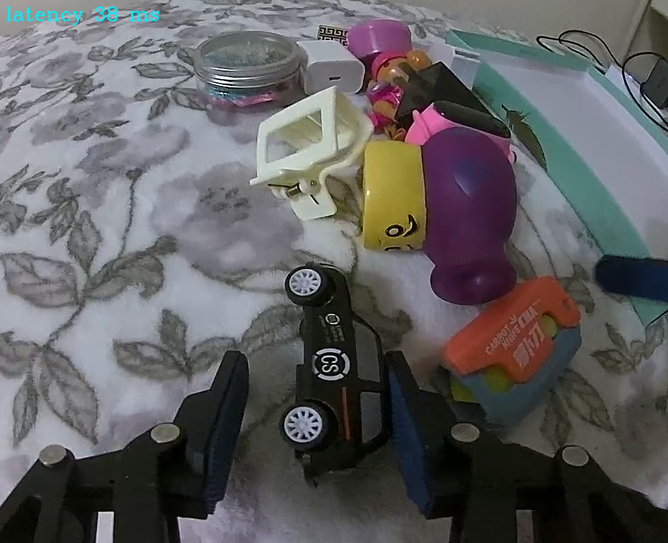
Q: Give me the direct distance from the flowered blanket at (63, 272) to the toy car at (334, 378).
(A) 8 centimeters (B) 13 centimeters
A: (B)
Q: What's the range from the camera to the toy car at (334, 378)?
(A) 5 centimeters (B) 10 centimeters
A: (B)
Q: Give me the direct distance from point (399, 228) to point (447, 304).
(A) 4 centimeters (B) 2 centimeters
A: (A)
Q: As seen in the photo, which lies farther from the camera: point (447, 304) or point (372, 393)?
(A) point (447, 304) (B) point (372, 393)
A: (A)
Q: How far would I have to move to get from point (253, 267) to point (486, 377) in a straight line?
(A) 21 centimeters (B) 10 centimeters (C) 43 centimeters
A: (B)
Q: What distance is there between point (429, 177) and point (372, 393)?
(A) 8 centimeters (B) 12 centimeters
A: (A)
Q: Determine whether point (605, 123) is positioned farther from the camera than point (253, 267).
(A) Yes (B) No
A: (A)
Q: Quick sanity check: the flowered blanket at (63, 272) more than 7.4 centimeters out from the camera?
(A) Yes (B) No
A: (A)
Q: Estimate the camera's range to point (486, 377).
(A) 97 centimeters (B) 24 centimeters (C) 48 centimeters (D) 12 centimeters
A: (D)
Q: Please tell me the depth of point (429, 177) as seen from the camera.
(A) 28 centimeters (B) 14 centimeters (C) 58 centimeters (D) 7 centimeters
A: (B)
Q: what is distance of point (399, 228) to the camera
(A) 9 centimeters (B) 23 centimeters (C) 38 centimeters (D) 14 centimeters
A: (D)
